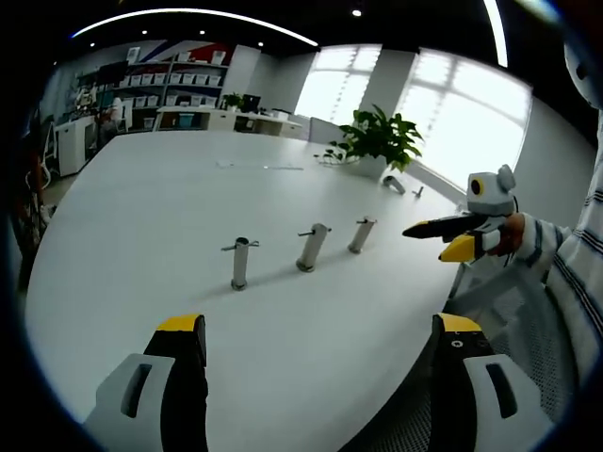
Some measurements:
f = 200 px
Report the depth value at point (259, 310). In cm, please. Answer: Its depth is about 19.4 cm.
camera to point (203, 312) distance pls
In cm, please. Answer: Point (203, 312) sits about 16.5 cm away.
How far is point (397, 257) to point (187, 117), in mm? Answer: It's about 4852 mm.
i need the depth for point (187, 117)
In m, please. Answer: Depth: 3.216 m.
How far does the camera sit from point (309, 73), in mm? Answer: I'd estimate 3319 mm.
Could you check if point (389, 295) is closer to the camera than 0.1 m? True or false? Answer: False
